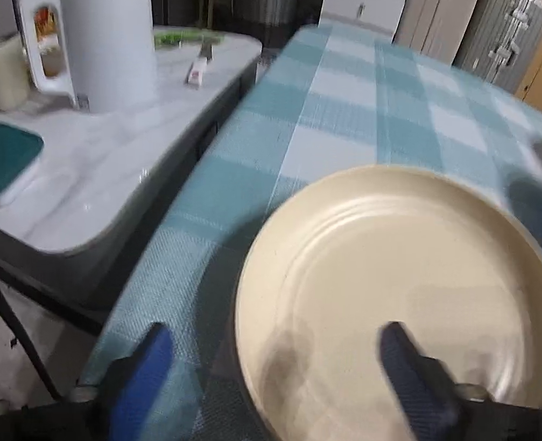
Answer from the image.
### How much distance separates the camera from the spot at pixel <252, 330>? (in cm) Round it. Say it as you would aloud.
Fourteen centimetres.

### distance from camera to the spot at pixel <55, 357>? (in cm) Round it. Say it as you would aloud.
Fifty-one centimetres.

### Are the camera and the spot at pixel <338, 327> separated by more than 7 centimetres? (yes/no)
Yes.

### the camera and the spot at pixel <491, 383> less than 9 centimetres apart? (yes/no)
No.

### Compute the depth of the spot at pixel <394, 62> in camera coordinates. (in cm) Round it. Say it as you would aloud.
Forty-five centimetres.

### what is distance of the spot at pixel <280, 11> to the camera
(in cm) Round it. Say it as you would aloud.
One hundred thirty-two centimetres.

### Along the viewing direction, how far away is the spot at pixel <424, 21>? (in cm) Round it. Say it as you would aloud.
One hundred thirteen centimetres.

### Distance of the spot at pixel <252, 330> relative to the spot at pixel <280, 11>? (in cm) Round it. Say it as you would aloud.
One hundred fifty-six centimetres.

